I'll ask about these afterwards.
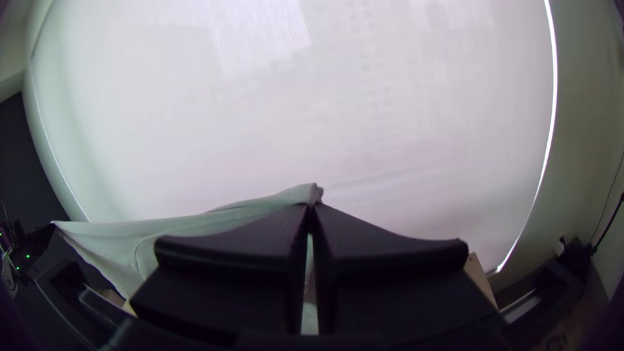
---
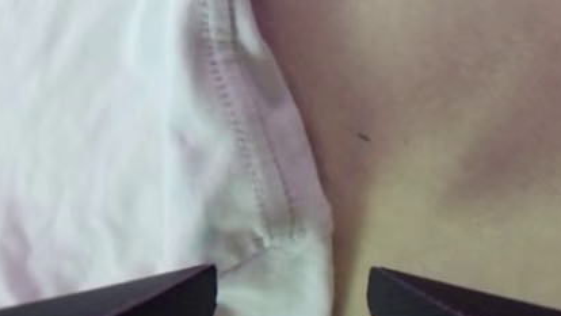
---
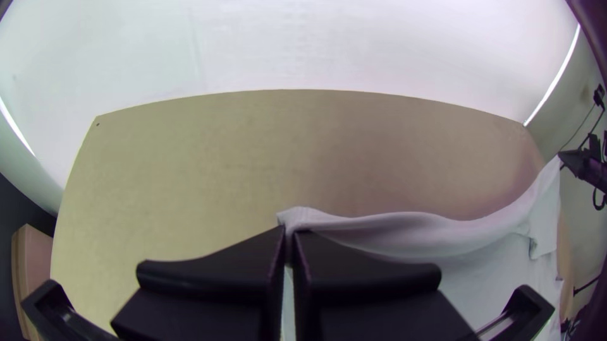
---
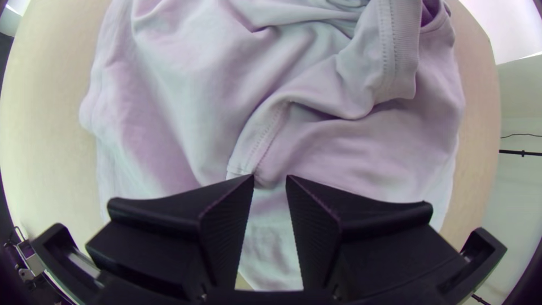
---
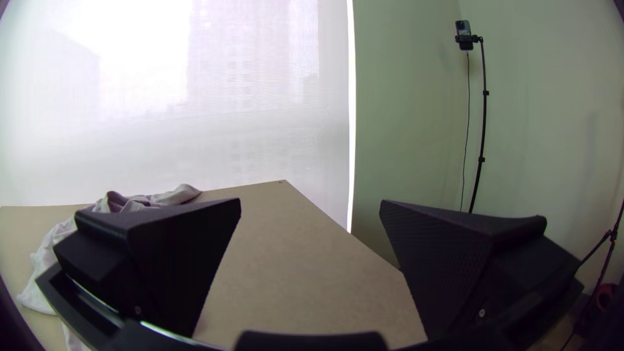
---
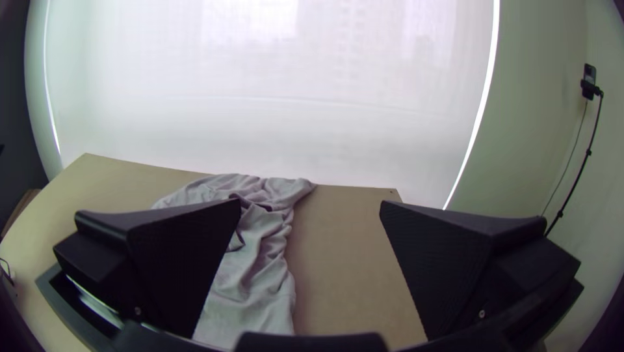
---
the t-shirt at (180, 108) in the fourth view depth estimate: 4.2 inches
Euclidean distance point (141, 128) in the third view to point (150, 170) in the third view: 3.3 inches
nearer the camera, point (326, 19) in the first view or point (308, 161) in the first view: point (326, 19) in the first view
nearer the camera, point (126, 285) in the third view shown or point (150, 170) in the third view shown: point (126, 285) in the third view shown
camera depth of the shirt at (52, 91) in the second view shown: 6.4 inches
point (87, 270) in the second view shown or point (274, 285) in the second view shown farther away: point (87, 270) in the second view shown
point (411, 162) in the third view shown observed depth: 10.1 inches
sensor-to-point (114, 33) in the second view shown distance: 6.0 inches
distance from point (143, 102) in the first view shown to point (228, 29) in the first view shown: 9.7 inches
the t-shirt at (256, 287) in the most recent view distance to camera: 11.4 inches
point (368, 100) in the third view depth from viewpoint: 12.4 inches
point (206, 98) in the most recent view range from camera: 21.0 inches
